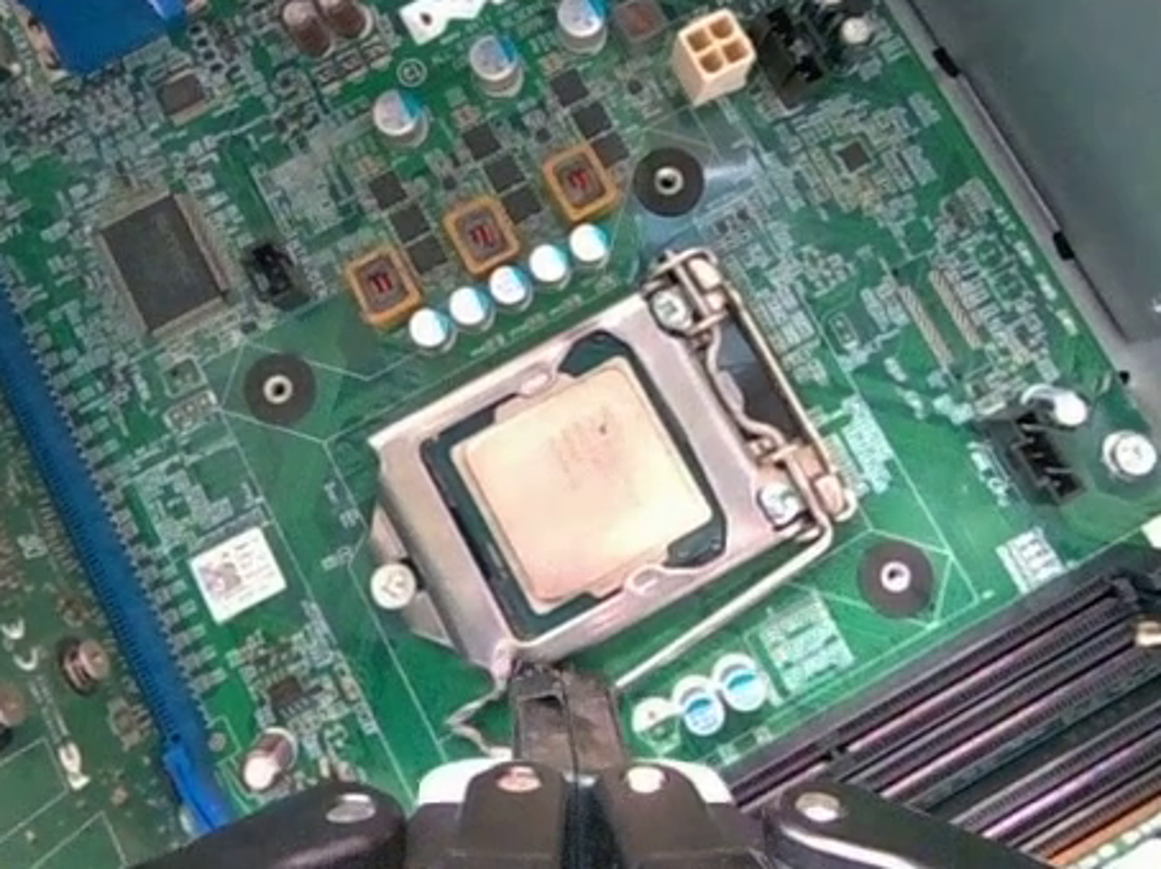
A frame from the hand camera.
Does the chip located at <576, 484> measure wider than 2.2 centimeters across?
yes
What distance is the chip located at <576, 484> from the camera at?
about 16.2 centimeters
